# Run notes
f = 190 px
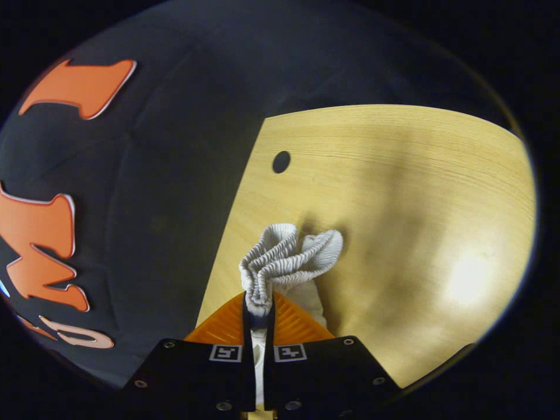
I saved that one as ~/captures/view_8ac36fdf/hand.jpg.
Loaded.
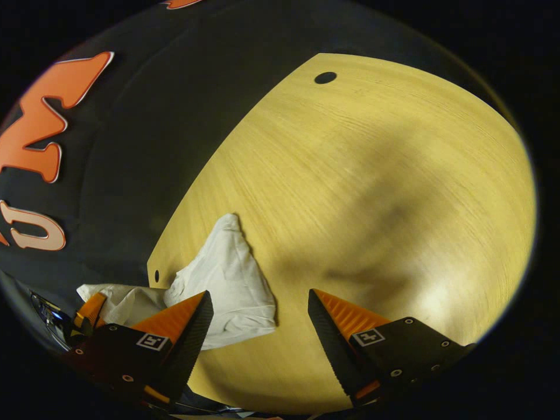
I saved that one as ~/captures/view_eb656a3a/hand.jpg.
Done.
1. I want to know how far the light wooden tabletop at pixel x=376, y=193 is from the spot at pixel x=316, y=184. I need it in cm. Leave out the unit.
8.7
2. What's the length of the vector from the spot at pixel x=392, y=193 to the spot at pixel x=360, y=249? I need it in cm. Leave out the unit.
8.1
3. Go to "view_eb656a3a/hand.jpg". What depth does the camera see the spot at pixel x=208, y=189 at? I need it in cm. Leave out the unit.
45.3
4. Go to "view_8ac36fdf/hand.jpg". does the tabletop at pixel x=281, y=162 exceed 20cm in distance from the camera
Yes.
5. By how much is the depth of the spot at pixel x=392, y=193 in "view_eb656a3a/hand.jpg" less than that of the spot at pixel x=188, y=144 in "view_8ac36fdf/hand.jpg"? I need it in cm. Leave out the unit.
20.0
